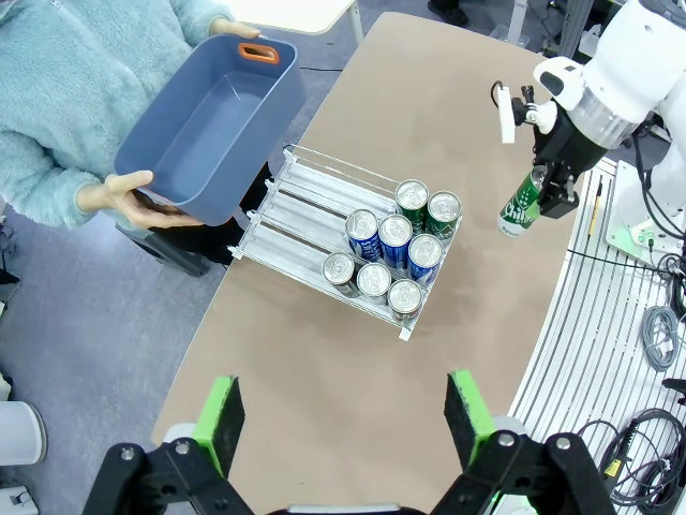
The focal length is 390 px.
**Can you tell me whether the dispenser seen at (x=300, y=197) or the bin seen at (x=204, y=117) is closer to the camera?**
the bin

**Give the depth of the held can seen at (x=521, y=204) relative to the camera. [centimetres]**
approximately 51.4 cm

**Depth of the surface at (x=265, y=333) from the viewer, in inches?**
approximately 27.9 in

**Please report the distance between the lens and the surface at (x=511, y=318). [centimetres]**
approximately 64.6 cm

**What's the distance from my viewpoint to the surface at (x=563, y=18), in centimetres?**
approximately 184.9 cm

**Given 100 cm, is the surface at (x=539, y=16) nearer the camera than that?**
no

